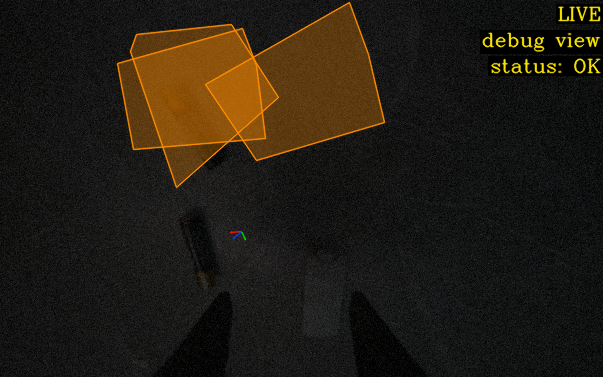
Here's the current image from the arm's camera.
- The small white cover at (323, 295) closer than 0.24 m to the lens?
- yep
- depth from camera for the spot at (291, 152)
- 0.122 m
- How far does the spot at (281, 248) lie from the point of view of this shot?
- 0.134 m
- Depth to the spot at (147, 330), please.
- 0.144 m
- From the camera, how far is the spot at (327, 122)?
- 0.119 m
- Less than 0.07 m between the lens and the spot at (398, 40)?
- nope
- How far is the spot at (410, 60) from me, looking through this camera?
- 0.114 m
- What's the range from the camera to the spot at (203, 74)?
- 0.112 m
